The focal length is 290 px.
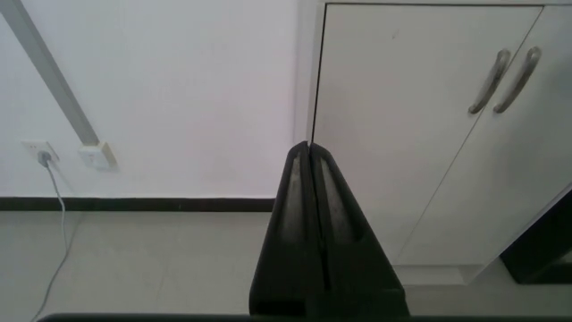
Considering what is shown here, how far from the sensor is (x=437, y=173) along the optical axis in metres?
0.418

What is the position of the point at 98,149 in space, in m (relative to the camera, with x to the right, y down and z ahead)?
(-0.409, -0.034, 0.645)

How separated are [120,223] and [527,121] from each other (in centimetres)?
89.7

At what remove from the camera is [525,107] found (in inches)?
13.65

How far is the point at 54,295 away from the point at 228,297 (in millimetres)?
403

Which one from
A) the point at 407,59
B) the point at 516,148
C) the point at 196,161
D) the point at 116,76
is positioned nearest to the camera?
the point at 407,59

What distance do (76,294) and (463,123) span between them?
0.851m

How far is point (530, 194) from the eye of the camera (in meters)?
0.463

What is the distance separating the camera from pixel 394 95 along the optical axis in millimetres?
323

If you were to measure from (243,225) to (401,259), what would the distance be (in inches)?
16.17

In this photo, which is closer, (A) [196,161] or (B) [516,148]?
(B) [516,148]

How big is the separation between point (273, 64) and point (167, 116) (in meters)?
0.251

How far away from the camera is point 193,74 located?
552mm

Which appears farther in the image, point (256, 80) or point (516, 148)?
point (256, 80)

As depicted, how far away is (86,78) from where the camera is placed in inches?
21.75

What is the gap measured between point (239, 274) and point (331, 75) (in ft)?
1.883

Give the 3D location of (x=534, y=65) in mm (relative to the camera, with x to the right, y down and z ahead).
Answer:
(263, -103, 296)

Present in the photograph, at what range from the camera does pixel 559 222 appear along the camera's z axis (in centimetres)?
57.1

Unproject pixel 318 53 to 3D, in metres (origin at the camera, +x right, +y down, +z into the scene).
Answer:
(0.036, -0.110, 0.285)

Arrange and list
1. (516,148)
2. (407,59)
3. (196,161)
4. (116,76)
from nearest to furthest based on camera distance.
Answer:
(407,59) < (516,148) < (116,76) < (196,161)

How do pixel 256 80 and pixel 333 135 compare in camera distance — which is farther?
pixel 256 80

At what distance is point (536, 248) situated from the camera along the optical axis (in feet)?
2.053

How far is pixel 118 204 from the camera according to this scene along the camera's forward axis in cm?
79.4
